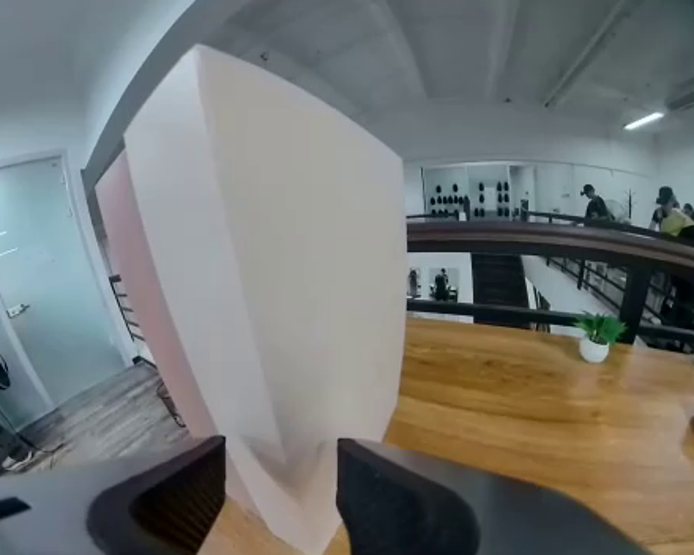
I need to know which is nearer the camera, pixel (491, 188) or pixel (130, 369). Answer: pixel (130, 369)
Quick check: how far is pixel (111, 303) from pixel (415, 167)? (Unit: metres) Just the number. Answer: 7.15
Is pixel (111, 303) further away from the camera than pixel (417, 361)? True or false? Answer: true
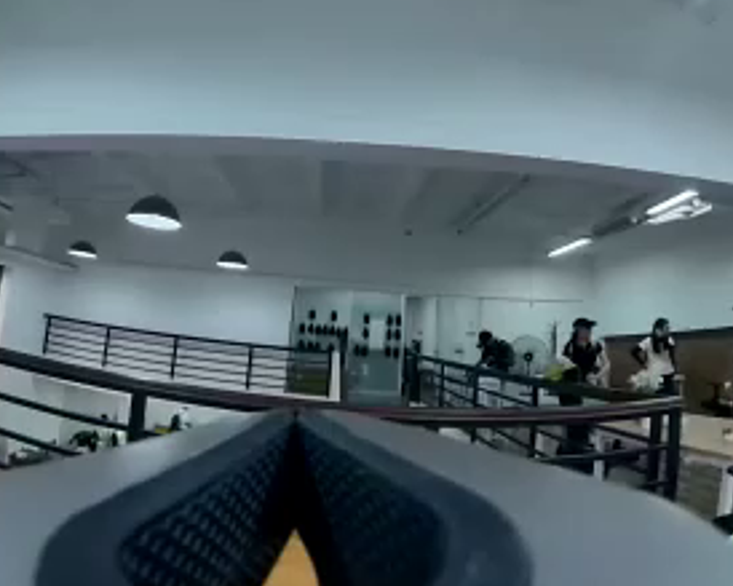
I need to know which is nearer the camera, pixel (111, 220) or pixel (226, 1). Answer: pixel (226, 1)
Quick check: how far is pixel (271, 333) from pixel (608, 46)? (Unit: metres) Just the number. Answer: 6.82
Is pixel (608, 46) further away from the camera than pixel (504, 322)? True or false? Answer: false
